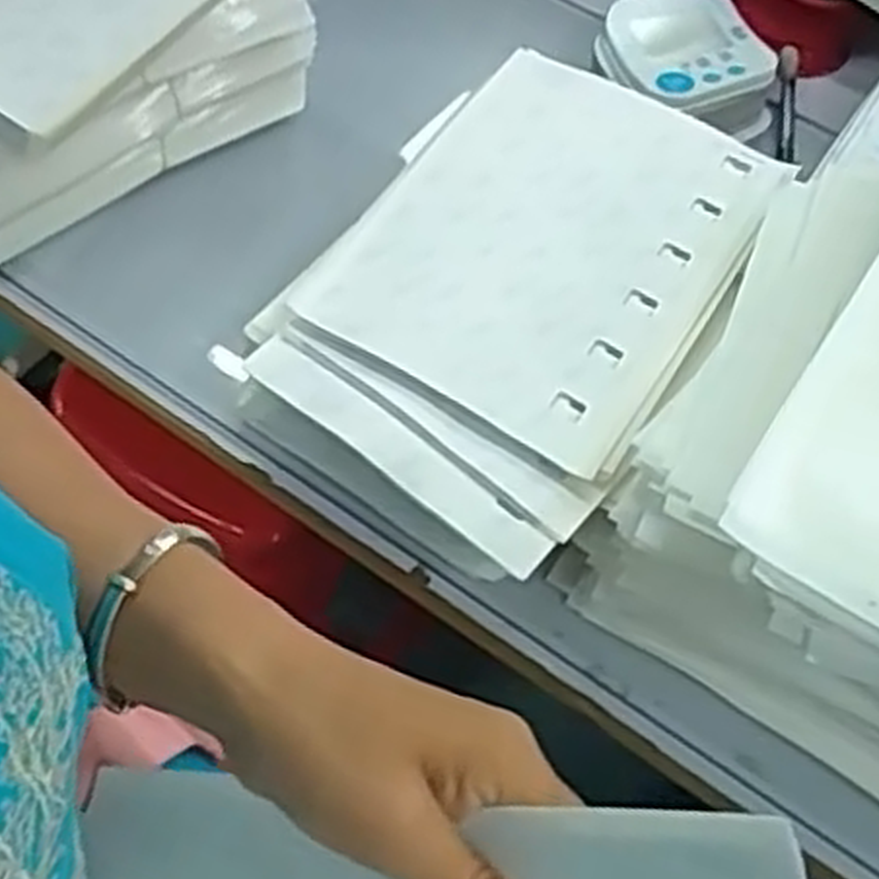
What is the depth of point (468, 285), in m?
0.572
